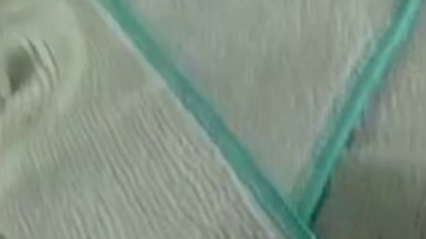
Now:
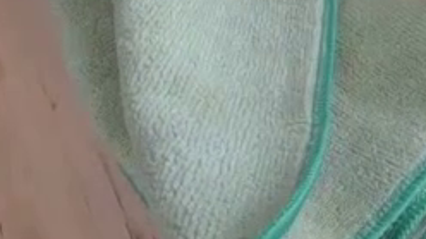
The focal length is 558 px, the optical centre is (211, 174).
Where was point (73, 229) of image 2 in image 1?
out of view
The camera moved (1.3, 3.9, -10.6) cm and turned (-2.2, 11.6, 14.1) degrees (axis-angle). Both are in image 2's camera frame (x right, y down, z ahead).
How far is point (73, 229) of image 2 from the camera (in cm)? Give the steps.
Match in image 1: out of view, so can't triangulate
Depth ≈ 24.9 cm
